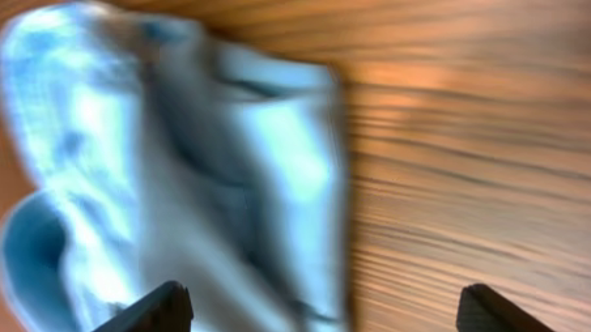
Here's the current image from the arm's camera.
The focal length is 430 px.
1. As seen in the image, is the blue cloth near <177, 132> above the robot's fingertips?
yes
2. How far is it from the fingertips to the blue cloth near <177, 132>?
11.1 centimetres
